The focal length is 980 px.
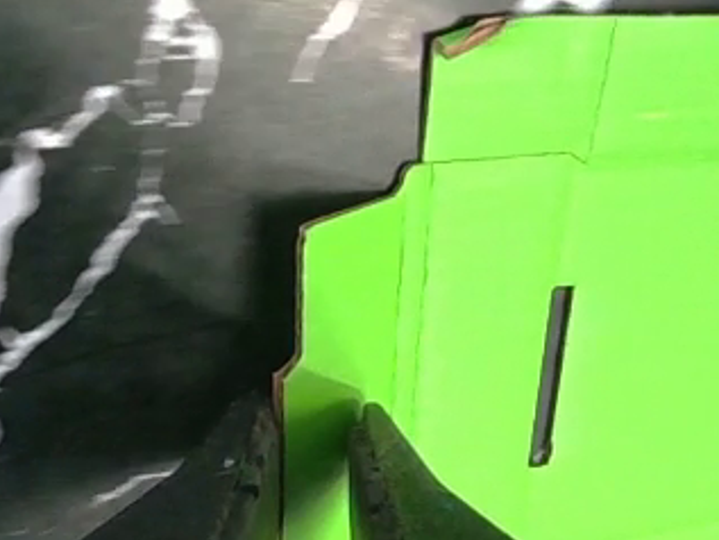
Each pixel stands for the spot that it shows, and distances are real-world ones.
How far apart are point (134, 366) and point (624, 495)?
0.321ft

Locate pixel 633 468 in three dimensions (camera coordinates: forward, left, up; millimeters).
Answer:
(183, -51, -37)

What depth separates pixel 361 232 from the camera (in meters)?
0.143

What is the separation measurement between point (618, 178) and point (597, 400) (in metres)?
0.041

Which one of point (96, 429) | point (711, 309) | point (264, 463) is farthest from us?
point (711, 309)

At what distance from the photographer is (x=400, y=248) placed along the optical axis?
14.7cm

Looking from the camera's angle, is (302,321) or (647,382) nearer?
(302,321)

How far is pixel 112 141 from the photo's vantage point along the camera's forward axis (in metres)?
0.126

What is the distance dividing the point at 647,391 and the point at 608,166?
45 millimetres

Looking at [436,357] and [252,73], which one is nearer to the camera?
[252,73]

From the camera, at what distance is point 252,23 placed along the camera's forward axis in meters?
0.127

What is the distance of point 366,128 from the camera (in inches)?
5.47

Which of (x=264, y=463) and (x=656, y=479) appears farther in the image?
(x=656, y=479)

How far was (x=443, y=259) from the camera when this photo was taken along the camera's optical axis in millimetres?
151

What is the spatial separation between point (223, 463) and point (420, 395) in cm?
5.7

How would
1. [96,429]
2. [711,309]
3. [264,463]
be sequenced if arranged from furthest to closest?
[711,309], [96,429], [264,463]

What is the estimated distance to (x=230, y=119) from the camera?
13.1 cm

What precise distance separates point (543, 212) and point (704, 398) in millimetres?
56

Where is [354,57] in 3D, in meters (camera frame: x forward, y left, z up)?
(0.134, 0.001, 0.029)

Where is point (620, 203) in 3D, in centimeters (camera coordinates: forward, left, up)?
(15.8, -4.2, 1.1)

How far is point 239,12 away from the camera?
12.6 centimetres

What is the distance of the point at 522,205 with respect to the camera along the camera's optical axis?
0.152 meters
